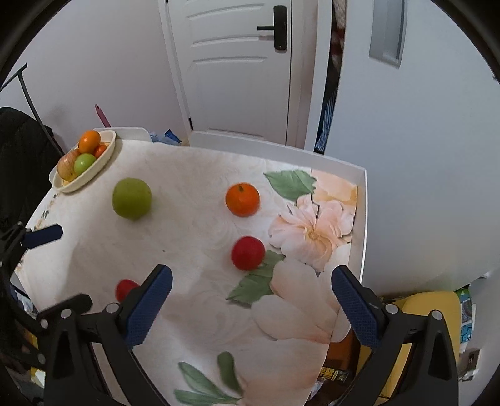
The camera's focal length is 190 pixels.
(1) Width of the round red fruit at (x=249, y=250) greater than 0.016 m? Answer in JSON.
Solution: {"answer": true}
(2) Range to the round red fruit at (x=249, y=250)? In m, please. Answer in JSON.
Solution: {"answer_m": 0.17}
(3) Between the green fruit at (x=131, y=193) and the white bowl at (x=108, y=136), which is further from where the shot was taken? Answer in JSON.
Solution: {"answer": "white bowl"}
